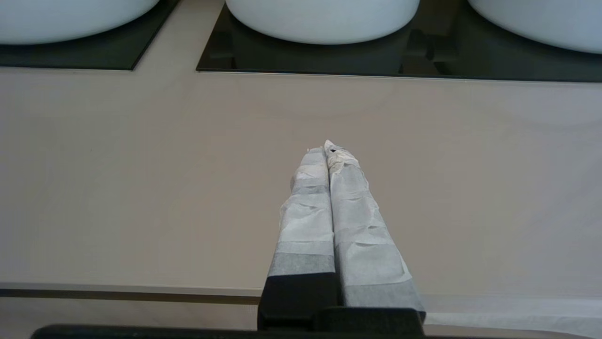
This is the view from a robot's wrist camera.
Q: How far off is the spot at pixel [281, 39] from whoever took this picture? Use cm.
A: 40.8 centimeters
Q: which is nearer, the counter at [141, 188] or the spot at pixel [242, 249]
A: The spot at pixel [242, 249]
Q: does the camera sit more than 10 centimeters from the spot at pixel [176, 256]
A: Yes
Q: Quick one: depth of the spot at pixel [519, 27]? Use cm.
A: 40.1 centimeters
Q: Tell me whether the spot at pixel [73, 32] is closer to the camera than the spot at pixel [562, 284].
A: No
